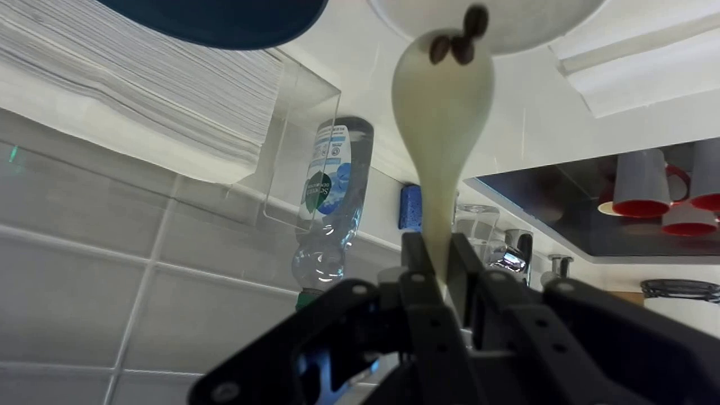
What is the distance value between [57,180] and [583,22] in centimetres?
42.8

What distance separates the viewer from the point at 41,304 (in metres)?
0.36

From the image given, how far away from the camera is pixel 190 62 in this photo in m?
0.35

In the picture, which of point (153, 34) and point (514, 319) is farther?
point (153, 34)

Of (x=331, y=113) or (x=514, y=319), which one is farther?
(x=331, y=113)

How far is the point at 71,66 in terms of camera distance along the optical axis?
295 mm

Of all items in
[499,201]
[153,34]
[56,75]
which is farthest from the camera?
[499,201]

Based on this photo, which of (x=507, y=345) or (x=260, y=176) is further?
(x=260, y=176)

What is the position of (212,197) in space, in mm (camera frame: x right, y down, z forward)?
(-169, -9, 467)

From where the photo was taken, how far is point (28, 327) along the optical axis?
1.151 ft

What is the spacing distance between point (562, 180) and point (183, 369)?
2.286 ft

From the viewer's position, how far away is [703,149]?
2.246 feet

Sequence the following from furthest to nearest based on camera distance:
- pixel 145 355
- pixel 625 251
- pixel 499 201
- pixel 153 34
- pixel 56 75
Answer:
pixel 625 251 > pixel 499 201 > pixel 145 355 > pixel 153 34 > pixel 56 75

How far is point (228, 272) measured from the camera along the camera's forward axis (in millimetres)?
469

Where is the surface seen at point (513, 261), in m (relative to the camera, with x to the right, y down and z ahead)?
(0.283, 0.106, 0.771)

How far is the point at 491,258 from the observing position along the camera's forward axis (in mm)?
757

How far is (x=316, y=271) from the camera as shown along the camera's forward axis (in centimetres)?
45.2

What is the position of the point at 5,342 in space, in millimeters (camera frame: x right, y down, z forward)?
(-294, 113, 340)

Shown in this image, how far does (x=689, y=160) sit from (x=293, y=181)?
669 millimetres

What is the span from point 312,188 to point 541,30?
0.35 metres

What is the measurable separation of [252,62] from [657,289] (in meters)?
1.08

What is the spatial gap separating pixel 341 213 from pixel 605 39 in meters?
0.29

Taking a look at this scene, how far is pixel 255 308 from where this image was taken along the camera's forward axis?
0.48 meters
